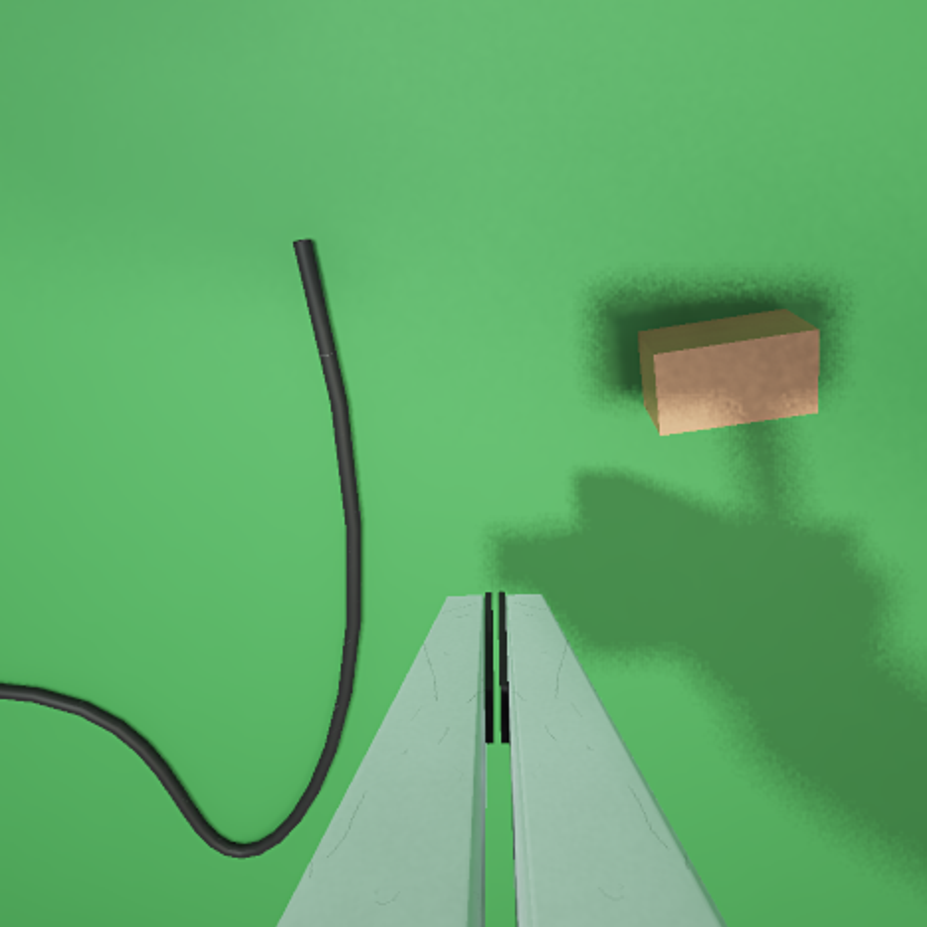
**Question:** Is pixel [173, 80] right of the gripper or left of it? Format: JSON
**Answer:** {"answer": "left"}

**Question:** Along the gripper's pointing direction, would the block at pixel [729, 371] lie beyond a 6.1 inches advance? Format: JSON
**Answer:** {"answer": false}

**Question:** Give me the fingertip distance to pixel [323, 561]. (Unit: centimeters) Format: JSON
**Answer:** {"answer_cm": 16.8}

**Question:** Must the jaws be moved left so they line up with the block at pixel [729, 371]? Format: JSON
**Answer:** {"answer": false}

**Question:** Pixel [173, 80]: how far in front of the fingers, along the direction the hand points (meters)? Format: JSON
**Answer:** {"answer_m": 0.127}

